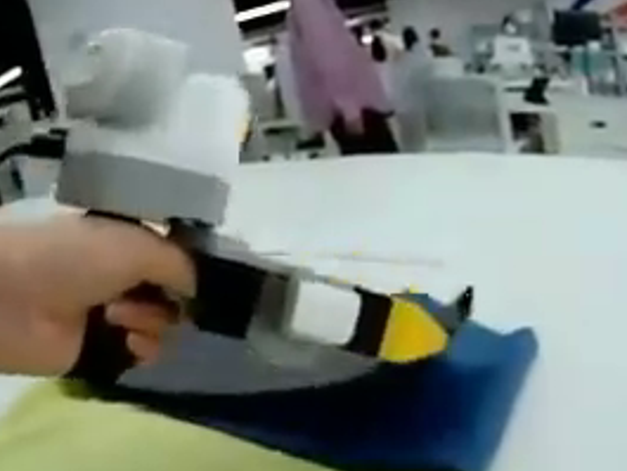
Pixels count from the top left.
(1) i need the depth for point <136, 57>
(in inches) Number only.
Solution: 6
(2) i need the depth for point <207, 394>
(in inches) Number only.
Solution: 12
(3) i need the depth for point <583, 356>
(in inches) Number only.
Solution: 12
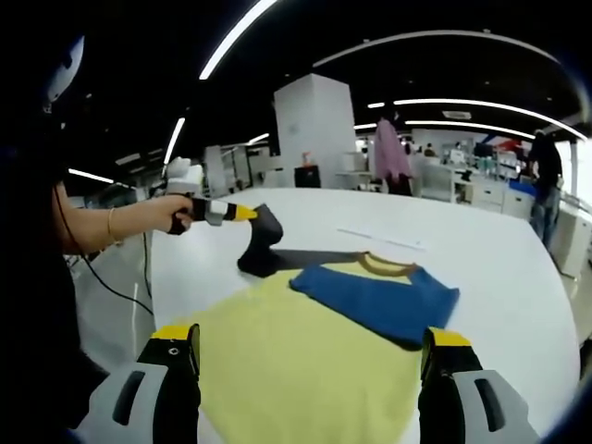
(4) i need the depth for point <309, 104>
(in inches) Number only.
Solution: 103
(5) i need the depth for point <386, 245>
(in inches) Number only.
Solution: 19
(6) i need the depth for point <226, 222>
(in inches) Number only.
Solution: 35
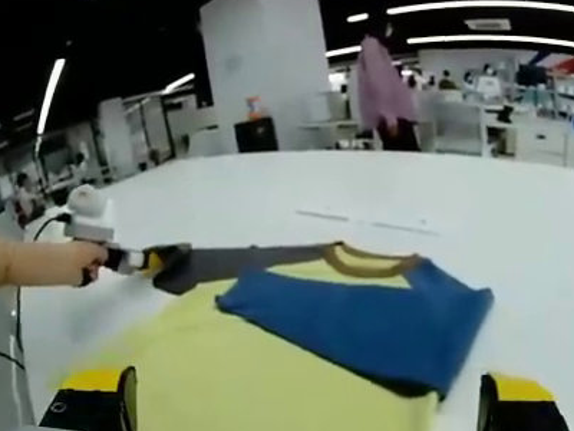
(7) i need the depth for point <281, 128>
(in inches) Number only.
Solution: 119
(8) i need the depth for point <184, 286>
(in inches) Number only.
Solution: 17
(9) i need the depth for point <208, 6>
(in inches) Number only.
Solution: 116
